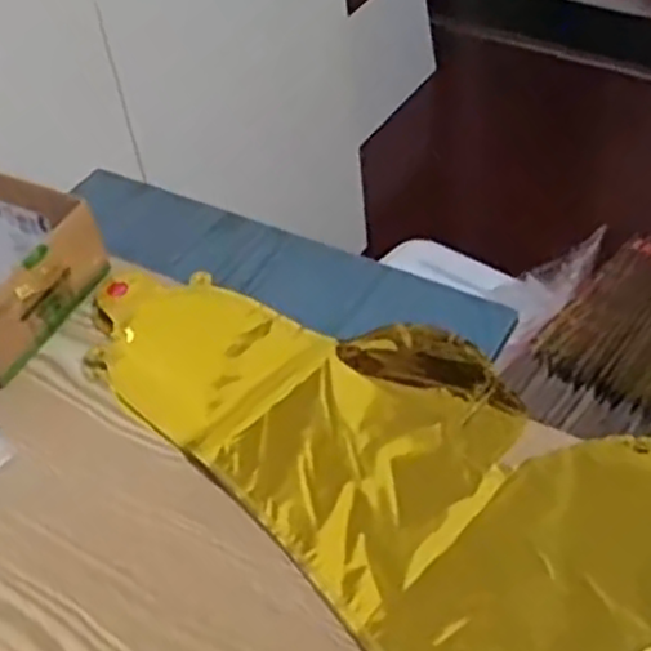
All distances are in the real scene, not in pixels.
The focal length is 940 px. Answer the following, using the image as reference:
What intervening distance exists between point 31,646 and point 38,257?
0.252m

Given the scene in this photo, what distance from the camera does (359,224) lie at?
72.60 inches

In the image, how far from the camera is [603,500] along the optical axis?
1.728 ft

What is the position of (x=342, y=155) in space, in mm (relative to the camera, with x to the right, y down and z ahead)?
(31, -320, 1746)

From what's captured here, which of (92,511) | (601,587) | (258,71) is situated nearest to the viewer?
(601,587)

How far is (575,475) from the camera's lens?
53.7 cm

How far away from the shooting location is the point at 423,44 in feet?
7.985

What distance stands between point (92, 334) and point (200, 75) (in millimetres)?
1158

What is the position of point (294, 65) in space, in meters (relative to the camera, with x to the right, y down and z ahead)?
(-0.056, -0.467, 1.651)

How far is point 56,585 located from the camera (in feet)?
1.749

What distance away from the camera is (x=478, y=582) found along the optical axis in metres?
0.503

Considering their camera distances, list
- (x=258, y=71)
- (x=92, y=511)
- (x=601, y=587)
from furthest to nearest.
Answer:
(x=258, y=71)
(x=92, y=511)
(x=601, y=587)

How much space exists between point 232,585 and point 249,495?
0.054 meters

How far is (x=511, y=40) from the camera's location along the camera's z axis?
230.6 centimetres

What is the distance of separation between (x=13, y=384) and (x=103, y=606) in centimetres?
17.9

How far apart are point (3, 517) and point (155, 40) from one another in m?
1.284

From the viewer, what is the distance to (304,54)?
64.17 inches

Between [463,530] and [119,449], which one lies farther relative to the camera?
[119,449]

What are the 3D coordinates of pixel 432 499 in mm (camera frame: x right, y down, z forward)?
(60, 98, 543)

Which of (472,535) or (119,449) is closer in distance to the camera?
(472,535)

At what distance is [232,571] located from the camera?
527 millimetres

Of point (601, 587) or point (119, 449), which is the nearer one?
point (601, 587)

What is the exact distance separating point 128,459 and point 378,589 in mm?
178
